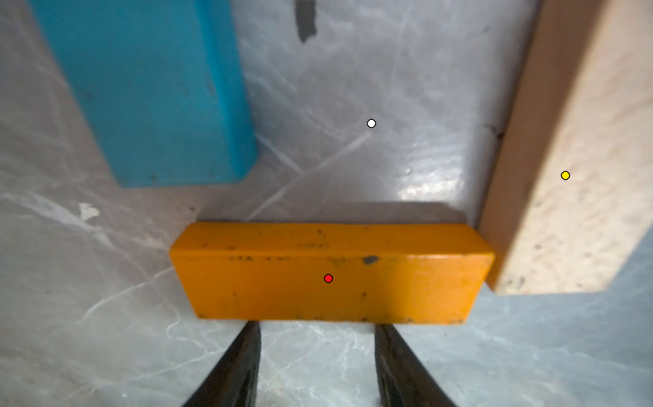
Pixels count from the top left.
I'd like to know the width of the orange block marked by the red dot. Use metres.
Approx. 0.030 meters

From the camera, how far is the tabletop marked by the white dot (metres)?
Approx. 0.058 meters

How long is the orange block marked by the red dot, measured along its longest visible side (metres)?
Approx. 0.086 meters

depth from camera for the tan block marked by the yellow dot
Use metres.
Approx. 0.049 meters

